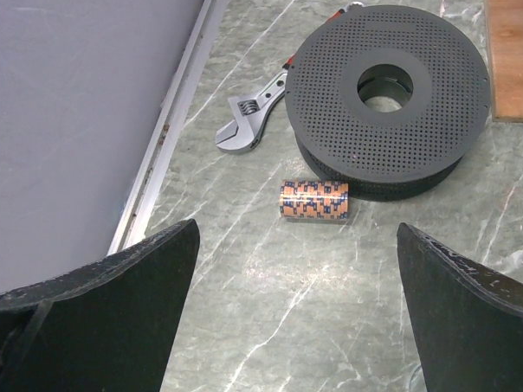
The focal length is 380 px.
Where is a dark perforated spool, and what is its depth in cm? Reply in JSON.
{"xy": [392, 151], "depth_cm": 34.5}
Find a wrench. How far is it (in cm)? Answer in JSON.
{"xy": [240, 134], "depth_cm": 42.5}
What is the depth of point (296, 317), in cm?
37.3
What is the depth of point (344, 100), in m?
0.367
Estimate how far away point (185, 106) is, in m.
0.478
